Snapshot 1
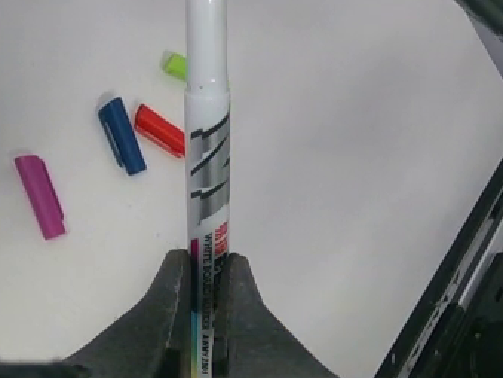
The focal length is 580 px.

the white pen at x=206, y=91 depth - 0.118 m.
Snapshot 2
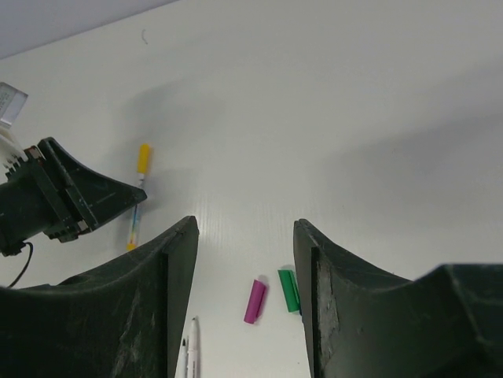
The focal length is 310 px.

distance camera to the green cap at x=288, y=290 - 0.301 m.
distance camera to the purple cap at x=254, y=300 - 0.308 m.
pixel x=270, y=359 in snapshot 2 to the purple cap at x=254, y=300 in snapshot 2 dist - 0.056 m.
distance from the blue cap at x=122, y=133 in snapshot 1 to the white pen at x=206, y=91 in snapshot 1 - 0.200 m.
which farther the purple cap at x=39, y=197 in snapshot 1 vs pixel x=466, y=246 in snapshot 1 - Pixel x=466, y=246 in snapshot 1.
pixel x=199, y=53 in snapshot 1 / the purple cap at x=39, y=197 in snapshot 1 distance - 0.188 m.
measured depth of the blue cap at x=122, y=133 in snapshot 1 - 0.309 m.
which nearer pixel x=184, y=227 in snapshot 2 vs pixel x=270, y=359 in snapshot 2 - Pixel x=184, y=227 in snapshot 2.
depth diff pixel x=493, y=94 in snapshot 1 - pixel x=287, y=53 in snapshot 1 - 0.159 m.
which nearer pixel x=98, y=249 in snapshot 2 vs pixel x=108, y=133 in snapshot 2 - Pixel x=98, y=249 in snapshot 2.
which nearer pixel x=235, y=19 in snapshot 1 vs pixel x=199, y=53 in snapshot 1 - Pixel x=199, y=53 in snapshot 1.
